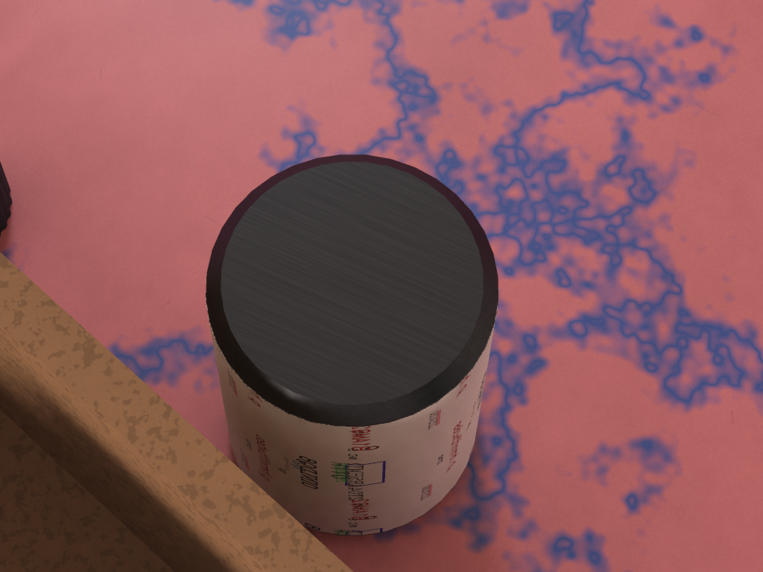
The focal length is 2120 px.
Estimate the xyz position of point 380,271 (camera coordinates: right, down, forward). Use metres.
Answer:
(0.000, -0.004, 0.533)

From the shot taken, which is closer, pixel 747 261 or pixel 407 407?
pixel 407 407

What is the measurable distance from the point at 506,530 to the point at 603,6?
7.04 inches

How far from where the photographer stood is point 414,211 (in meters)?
0.539

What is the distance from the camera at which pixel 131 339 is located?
64.2 cm

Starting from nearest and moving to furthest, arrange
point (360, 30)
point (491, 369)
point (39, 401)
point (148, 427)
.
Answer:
point (148, 427) → point (39, 401) → point (491, 369) → point (360, 30)

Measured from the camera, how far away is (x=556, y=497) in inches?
24.62

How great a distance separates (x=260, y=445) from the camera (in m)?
0.567

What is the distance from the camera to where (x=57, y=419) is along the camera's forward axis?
561mm

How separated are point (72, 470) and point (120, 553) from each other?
0.092 ft

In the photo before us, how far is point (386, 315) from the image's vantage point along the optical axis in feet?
1.733

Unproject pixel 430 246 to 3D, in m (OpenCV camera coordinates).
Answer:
(0.012, -0.010, 0.535)

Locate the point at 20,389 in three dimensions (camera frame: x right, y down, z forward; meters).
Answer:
(-0.097, 0.028, 0.570)

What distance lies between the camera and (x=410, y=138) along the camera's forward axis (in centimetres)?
66.9

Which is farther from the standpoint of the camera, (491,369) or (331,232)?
(491,369)

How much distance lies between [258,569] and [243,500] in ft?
0.057

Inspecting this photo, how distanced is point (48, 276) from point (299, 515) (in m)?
0.113

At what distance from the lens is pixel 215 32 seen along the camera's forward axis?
682 mm

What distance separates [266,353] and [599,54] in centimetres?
20.6

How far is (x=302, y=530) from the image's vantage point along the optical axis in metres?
0.497

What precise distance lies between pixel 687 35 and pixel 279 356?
225 millimetres

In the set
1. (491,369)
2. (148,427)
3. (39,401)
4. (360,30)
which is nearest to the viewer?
(148,427)

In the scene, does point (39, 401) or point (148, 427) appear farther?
point (39, 401)
